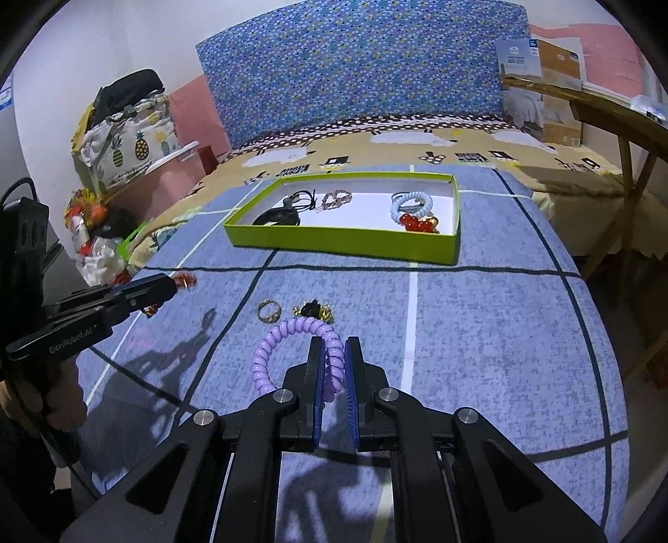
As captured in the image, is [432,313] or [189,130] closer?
[432,313]

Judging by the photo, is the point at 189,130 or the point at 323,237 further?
the point at 189,130

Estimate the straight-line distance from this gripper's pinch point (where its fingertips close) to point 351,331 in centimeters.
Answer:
6.4

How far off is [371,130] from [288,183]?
88.0 centimetres

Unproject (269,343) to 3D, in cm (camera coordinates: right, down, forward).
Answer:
(-3.5, 3.5, 13.7)

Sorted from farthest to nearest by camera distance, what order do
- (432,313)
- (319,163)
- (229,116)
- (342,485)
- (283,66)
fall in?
(229,116)
(283,66)
(319,163)
(432,313)
(342,485)

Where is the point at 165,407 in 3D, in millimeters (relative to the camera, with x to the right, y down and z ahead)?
(-136, 103, 159)

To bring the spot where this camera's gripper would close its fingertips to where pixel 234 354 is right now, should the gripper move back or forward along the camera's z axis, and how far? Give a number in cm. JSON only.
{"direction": "forward", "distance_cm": 6.4}

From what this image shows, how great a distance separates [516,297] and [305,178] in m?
0.34

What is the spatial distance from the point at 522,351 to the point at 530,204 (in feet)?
0.81

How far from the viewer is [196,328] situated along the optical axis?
22.4 cm

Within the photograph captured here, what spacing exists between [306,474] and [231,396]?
0.08m

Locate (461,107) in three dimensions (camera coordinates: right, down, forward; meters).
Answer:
(0.720, -0.957, 1.053)

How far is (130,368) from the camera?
0.641ft

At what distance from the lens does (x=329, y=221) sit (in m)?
0.32

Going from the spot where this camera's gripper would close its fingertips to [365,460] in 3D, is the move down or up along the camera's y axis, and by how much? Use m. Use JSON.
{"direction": "down", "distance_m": 0.065}

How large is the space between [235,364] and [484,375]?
18.3cm

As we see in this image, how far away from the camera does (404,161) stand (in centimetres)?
65.0

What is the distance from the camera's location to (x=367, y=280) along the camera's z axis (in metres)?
0.23

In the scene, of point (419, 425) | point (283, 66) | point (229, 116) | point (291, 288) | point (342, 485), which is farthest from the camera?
point (229, 116)

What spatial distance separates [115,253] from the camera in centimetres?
78.0

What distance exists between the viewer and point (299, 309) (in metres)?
0.22

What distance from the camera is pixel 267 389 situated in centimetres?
11.7

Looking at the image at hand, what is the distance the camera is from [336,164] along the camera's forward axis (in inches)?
28.32

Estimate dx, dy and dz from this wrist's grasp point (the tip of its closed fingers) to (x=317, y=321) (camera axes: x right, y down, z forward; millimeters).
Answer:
(-9, -14, 11)

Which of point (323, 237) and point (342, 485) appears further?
point (323, 237)

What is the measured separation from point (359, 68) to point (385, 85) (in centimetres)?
16.9
